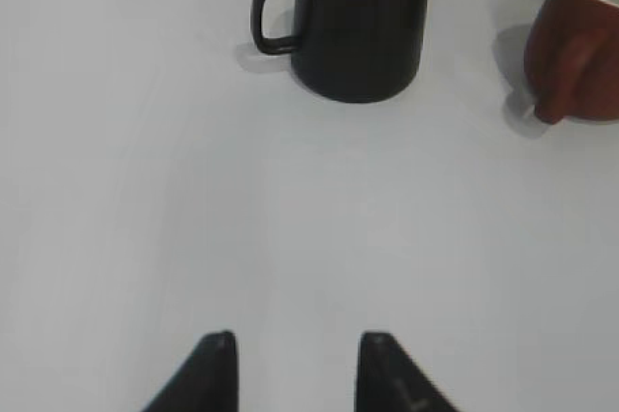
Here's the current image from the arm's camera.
jaw tip to the black cup distance: 31 centimeters
L/R of the brownish-red mug w.r.t. gripper: right
fingertip approach distance the brownish-red mug: 30 centimeters
